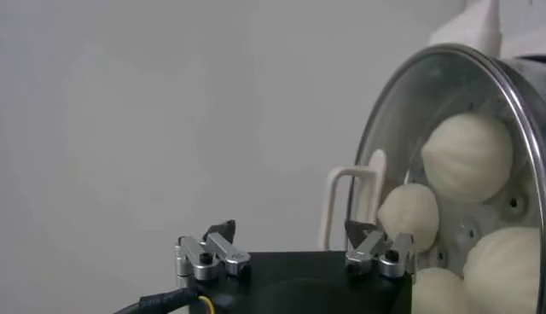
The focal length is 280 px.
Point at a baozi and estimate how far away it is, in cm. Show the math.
Pixel: (467, 148)
Edges: (467, 113), (467, 202)
Size in pixels = 202 − 113 = 89 px
True size ≈ 7.6 cm
Distance = focal length × true size / size in pixels = 280 × 7.6 / 89 = 23.9 cm
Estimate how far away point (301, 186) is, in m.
0.563
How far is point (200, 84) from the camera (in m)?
0.543
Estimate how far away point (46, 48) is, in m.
0.538
